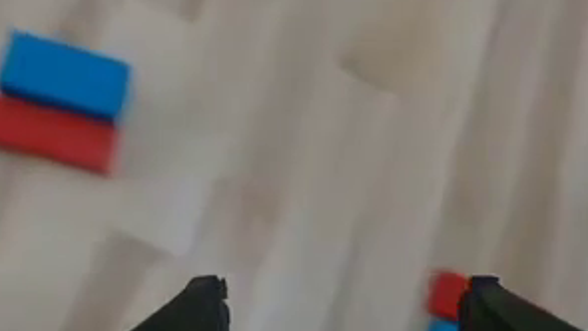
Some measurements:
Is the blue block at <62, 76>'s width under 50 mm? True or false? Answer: True
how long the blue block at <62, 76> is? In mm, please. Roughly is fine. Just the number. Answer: 60
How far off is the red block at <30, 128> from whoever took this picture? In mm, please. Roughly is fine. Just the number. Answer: 324
